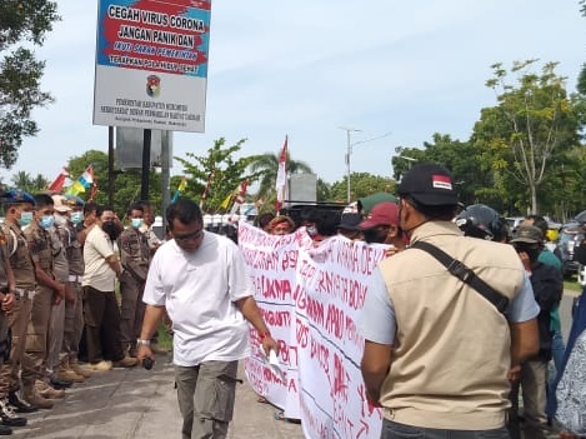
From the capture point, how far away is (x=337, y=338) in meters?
6.08

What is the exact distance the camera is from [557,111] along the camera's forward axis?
154ft

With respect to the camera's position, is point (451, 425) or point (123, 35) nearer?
point (451, 425)

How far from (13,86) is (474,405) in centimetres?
1691

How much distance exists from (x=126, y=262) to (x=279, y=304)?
3.93 m

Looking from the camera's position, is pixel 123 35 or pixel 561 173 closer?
pixel 123 35

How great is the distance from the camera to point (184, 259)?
5.38m

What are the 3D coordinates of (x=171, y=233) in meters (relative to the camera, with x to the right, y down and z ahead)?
(-0.77, 0.09, 5.34)

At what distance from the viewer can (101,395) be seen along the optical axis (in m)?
8.62

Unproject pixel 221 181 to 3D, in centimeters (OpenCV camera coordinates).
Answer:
(-262, -136, 3094)

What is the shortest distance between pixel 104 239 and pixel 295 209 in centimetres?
544

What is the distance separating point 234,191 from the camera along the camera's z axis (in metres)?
31.1

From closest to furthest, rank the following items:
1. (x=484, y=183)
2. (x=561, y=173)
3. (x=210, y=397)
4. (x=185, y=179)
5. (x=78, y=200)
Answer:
1. (x=210, y=397)
2. (x=78, y=200)
3. (x=185, y=179)
4. (x=561, y=173)
5. (x=484, y=183)

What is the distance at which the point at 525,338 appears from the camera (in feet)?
11.6

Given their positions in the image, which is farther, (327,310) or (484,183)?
(484,183)

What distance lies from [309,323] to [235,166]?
24302mm

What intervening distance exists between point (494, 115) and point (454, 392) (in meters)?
47.7

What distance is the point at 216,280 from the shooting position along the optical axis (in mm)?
5316

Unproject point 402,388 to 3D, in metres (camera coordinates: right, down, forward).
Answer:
(0.42, 0.67, 3.42)

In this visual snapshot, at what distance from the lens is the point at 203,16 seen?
467 inches

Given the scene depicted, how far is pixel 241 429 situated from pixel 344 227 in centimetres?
213

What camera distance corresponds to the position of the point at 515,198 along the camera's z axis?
5314cm

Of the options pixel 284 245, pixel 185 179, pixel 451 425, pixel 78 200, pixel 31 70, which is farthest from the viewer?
pixel 185 179
